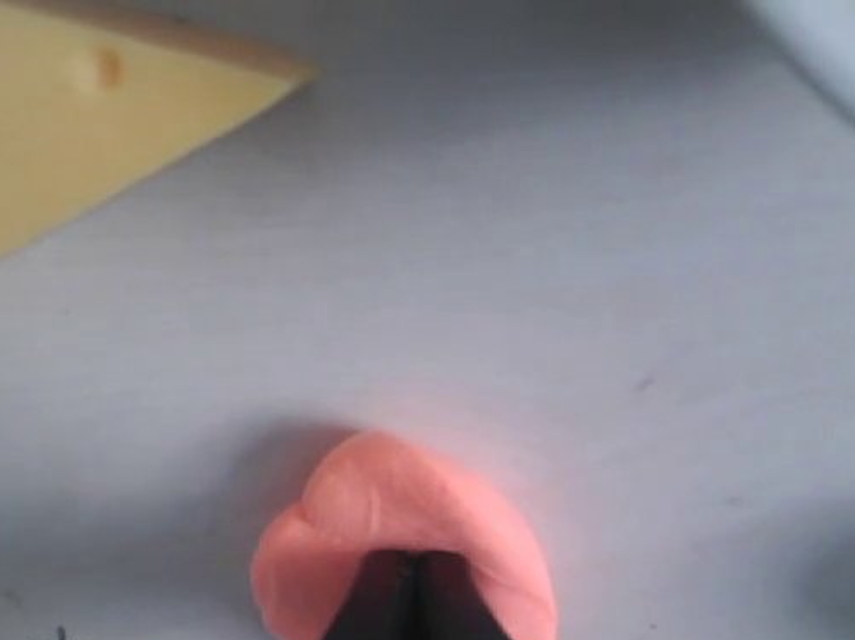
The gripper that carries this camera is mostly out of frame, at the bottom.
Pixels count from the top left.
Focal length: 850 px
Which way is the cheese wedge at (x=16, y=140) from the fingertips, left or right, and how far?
It's 1.6in to the left.
